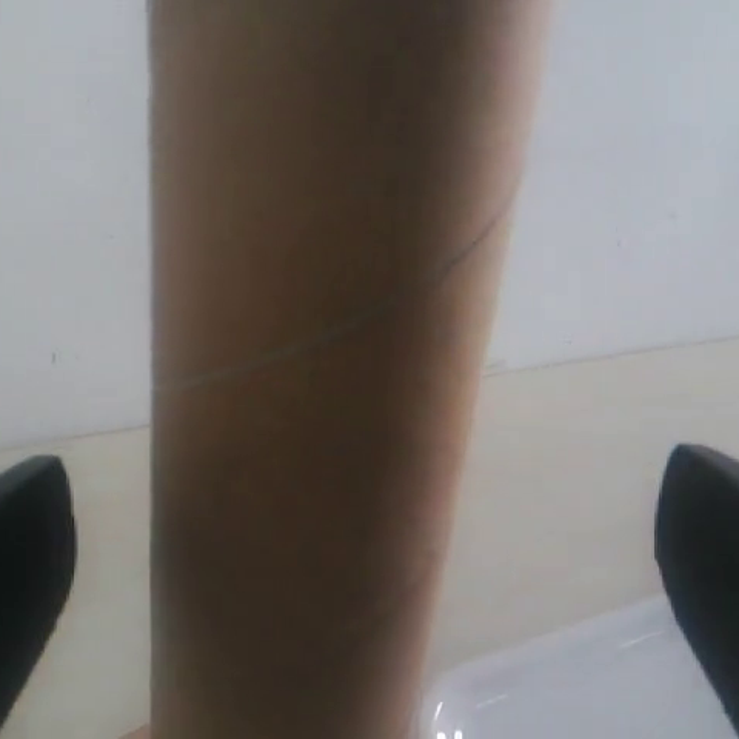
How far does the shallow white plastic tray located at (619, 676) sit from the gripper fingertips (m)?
0.206
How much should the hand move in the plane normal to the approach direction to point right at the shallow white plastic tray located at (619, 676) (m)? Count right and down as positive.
(0.090, 0.144)
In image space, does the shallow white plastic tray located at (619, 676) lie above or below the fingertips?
below
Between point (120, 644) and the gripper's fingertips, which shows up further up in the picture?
the gripper's fingertips
